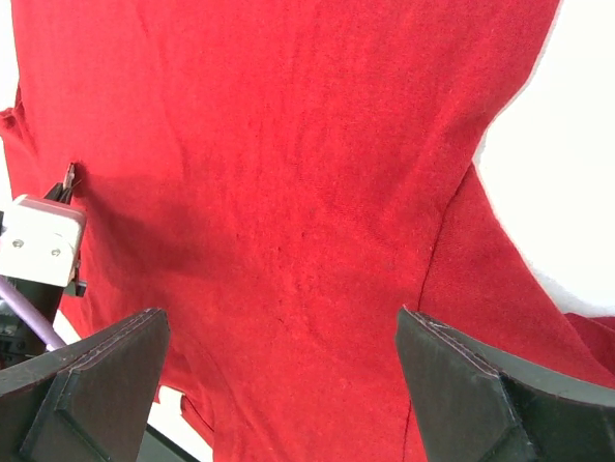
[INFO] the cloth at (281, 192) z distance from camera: 26.2 centimetres
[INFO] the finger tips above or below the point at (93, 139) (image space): below
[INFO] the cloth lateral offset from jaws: 0.2 centimetres to the right
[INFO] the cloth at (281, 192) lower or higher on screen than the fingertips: higher
